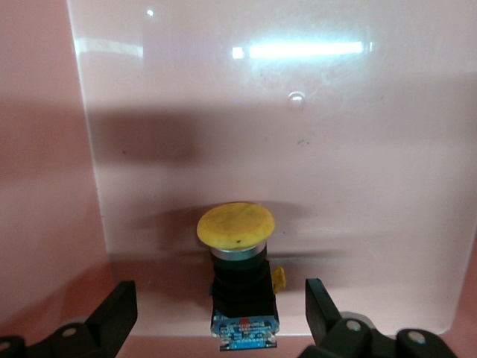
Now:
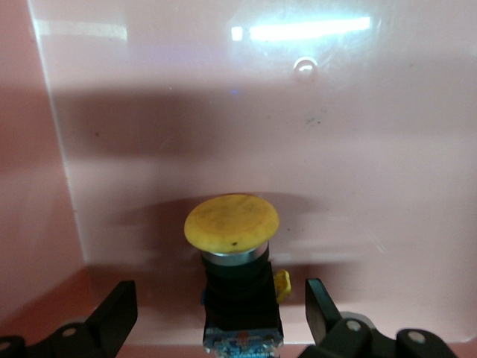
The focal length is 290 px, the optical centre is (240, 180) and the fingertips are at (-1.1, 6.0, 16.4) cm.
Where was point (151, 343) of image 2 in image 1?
[164, 333]
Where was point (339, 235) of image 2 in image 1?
[326, 237]
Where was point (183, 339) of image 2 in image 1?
[193, 330]
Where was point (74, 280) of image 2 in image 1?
[97, 275]
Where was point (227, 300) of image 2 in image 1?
[233, 289]
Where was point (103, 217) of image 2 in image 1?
[127, 221]
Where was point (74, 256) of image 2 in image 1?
[100, 255]
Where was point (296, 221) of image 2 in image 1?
[290, 226]
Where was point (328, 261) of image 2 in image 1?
[317, 259]
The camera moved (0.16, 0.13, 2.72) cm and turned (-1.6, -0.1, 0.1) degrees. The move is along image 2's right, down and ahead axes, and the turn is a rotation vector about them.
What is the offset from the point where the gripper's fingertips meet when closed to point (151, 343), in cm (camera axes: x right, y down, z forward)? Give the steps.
In image 1: (164, 333)
Lens distortion: small
With the camera's turn undone = (164, 333) rotated by (1.6, 0.1, -0.1) degrees = (166, 323)
Disparity in y = 323 - 343 = -20 px
Pixels from centre = 323 - 180 = 143 px
Depth = (focal length × move down - pixels from centre × move ahead) / disparity = (290 × 0.13 - 143 × 2.72) / (-20) = (37.7 - 388.96) / (-20) = -351.26 / (-20) = 17.6 cm
Right of the camera = (x - centre x) × depth / focal length = (151 - 240) × 17.6 / 290 = -5.4 cm
Down from the camera = (y - centre y) × depth / focal length = (343 - 180) × 17.6 / 290 = 9.9 cm
Offset = (right, down, depth) - fingertips = (-5.4, 9.9, 17.6) - (-1.1, 6.0, 16.4) = (-4.3, 3.9, 1.2) cm
Between the fingers? no
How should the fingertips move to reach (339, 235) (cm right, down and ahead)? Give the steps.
In image 1: (326, 237)
Lens distortion: small
With the camera's turn undone = (326, 237) rotated by (1.6, 0.1, -0.1) degrees = (326, 229)
Disparity in x = 326 - 339 = -13 px
Pixels from centre = 326 - 240 = 86 px
Depth = (focal length × move right - pixels from centre × move ahead) / disparity = (290 × 0.16 - 86 × 2.72) / (-13) = (46.4 - 233.92) / (-13) = -187.52 / (-13) = 14.4 cm
Right of the camera = (x - centre x) × depth / focal length = (339 - 240) × 14.4 / 290 = 4.9 cm
Down from the camera = (y - centre y) × depth / focal length = (235 - 180) × 14.4 / 290 = 2.7 cm
Offset = (right, down, depth) - fingertips = (4.9, 2.7, 14.4) - (-1.1, 6.0, 16.4) = (6.0, -3.3, -2.0) cm
Between the fingers? no
